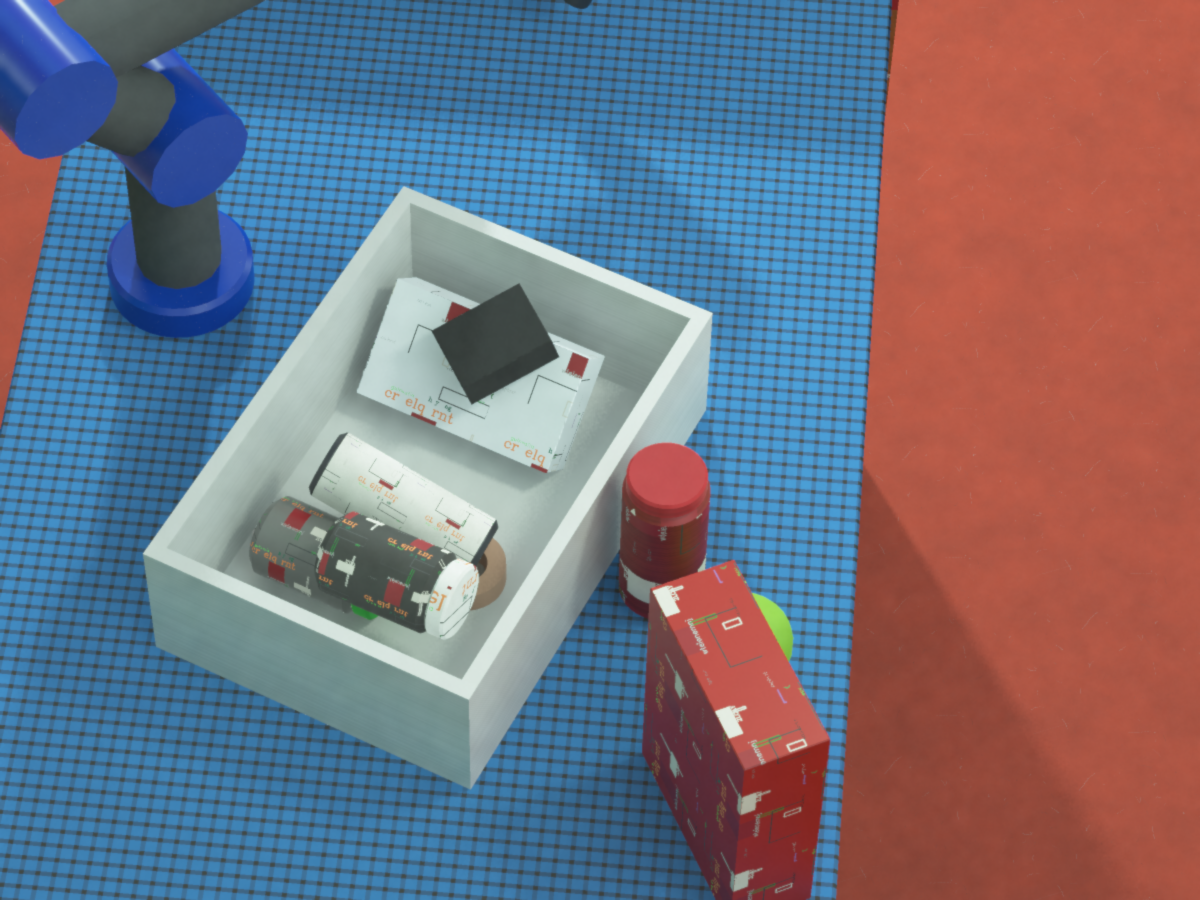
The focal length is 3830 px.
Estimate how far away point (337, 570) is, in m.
2.704
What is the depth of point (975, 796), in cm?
365.0
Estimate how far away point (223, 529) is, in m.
2.793
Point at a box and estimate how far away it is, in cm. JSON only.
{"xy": [437, 397], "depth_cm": 287.3}
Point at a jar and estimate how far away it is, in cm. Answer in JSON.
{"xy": [662, 521], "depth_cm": 271.0}
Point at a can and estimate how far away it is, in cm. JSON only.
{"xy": [400, 499], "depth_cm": 276.6}
